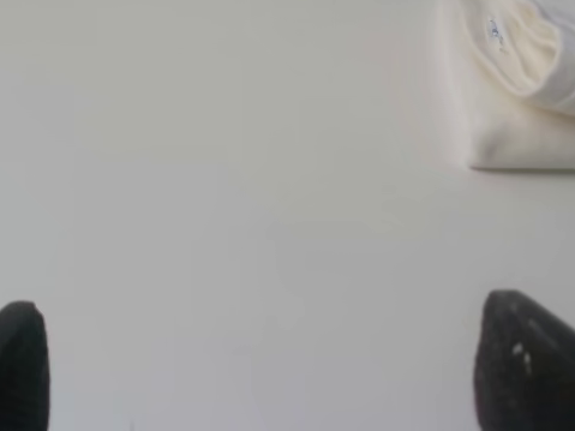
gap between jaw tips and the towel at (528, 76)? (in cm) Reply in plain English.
Measured from the fingertips, the towel at (528, 76) is 37.2 centimetres away.
